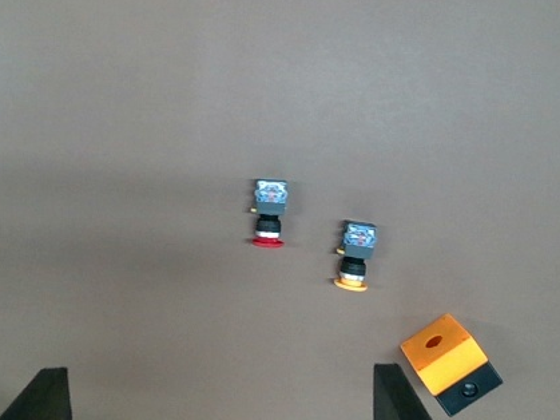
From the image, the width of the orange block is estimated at 7 cm.
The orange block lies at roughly 56 cm from the camera.
